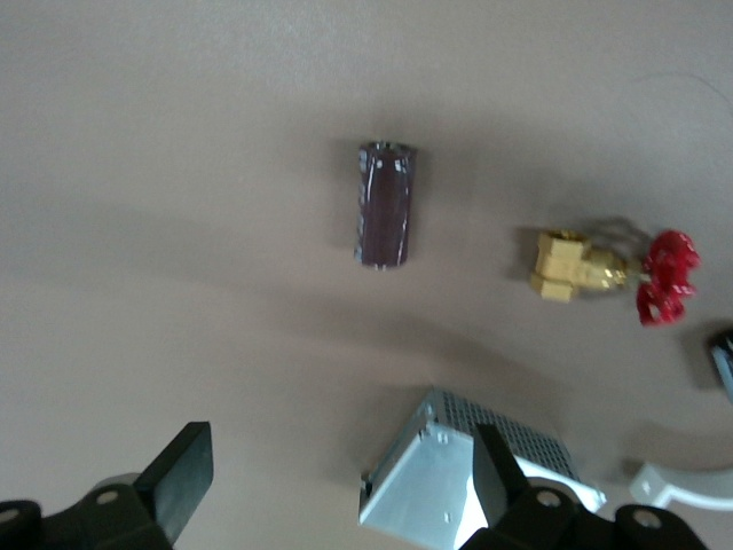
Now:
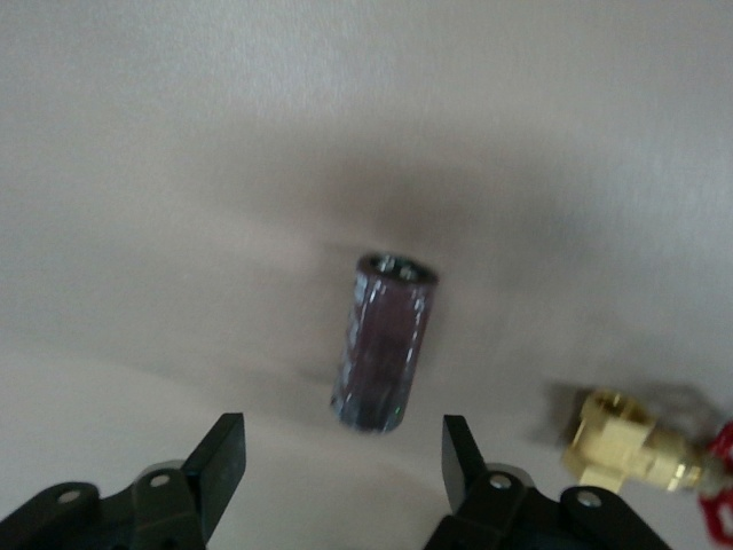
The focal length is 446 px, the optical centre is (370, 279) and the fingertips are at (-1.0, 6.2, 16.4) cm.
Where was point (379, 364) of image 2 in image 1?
[383, 213]
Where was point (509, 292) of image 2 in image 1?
[472, 161]
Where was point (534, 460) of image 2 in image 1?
[512, 292]
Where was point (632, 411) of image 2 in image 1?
[575, 238]
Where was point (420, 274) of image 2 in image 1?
[404, 147]
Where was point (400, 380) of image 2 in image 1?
[400, 220]
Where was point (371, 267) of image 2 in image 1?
[369, 147]
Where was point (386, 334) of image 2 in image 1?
[386, 190]
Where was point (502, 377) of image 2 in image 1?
[478, 228]
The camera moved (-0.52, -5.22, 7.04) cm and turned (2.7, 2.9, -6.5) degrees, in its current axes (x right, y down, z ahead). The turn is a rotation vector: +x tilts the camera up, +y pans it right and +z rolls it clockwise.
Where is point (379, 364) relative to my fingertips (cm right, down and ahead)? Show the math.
In image 1: (383, 213)
Lens distortion: small
Without the rotation = (383, 213) rotated by (-2.7, -2.9, 6.5) degrees = (367, 235)
Shift in y = 235 - 364 = -129 px
Pixels from centre = 235 - 279 = -44 px
Depth = (focal length · move down - pixels from centre · move ahead) / shift = (446 · (-5.22) - (-44) · 7.04) / (-129) = (-2328.12 - (-309.76)) / (-129) = -2018.36 / (-129) = 15.6 cm
Right of the camera = (x - centre x) · depth / focal length = (379 - 370) · 15.6 / 446 = 0.3 cm
Down from the camera = (y - centre y) · depth / focal length = (364 - 279) · 15.6 / 446 = 3.0 cm
Offset = (right, down, depth) - fingertips = (0.3, 3.0, 15.6) - (-1.0, 6.2, 16.4) = (1.3, -3.2, -0.8) cm
If I closed now, would that point be between the fingertips? no
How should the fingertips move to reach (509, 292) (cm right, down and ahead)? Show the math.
In image 1: (472, 161)
Lens distortion: small
Without the rotation = (472, 161) rotated by (-2.7, -2.9, 6.5) degrees = (459, 195)
Shift in y = 195 - 292 = -97 px
Pixels from centre = 195 - 279 = -84 px
Depth = (focal length · move down - pixels from centre · move ahead) / shift = (446 · (-5.22) - (-84) · 7.04) / (-97) = (-2328.12 - (-591.36)) / (-97) = -1736.76 / (-97) = 17.9 cm
Right of the camera = (x - centre x) · depth / focal length = (509 - 370) · 17.9 / 446 = 5.6 cm
Down from the camera = (y - centre y) · depth / focal length = (292 - 279) · 17.9 / 446 = 0.5 cm
Offset = (right, down, depth) - fingertips = (5.6, 0.5, 17.9) - (-1.0, 6.2, 16.4) = (6.6, -5.7, 1.5) cm
If I closed now, would that point be between the fingertips? no
